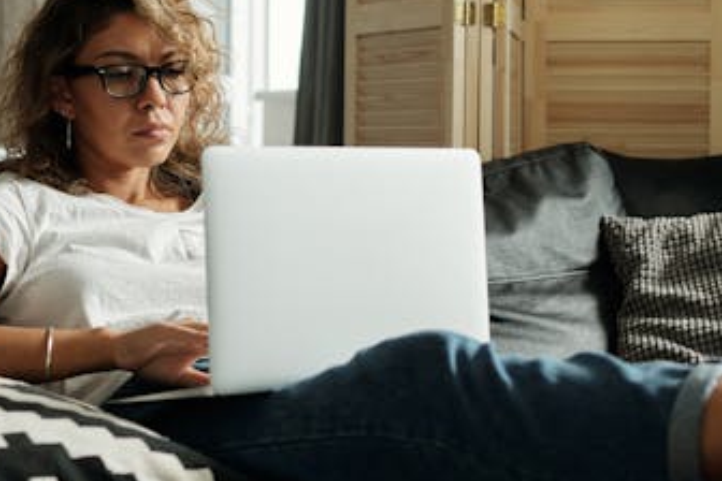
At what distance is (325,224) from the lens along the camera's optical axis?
1.51m

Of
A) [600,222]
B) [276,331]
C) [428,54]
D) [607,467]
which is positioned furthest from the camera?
[428,54]

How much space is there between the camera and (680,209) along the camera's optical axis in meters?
2.58

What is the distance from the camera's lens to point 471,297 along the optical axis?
64.9 inches

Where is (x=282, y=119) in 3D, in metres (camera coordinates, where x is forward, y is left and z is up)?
(5.20, 0.26, 0.40)

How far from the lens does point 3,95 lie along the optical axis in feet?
6.86

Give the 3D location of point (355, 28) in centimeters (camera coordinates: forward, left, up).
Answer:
(363, 1, 49)

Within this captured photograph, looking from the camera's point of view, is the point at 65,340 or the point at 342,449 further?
the point at 65,340

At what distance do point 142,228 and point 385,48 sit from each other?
64.8 inches

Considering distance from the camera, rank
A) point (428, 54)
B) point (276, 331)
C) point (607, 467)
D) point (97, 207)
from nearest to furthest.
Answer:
point (607, 467)
point (276, 331)
point (97, 207)
point (428, 54)

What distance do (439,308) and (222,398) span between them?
0.24 metres

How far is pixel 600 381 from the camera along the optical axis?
1.26 metres

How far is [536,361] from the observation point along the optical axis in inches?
51.6

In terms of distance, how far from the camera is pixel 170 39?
201 centimetres

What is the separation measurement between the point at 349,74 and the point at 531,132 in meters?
0.53

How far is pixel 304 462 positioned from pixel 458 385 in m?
0.18

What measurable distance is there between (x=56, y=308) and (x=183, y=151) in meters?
0.37

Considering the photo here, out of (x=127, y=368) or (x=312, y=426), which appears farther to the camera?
(x=127, y=368)

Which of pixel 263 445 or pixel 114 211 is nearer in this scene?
pixel 263 445

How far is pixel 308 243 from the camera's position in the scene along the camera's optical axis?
1.50 metres

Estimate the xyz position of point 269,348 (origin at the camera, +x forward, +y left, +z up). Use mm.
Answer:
(1481, 84, -100)

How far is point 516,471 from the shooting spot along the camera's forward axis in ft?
4.23

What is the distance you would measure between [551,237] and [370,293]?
89 centimetres
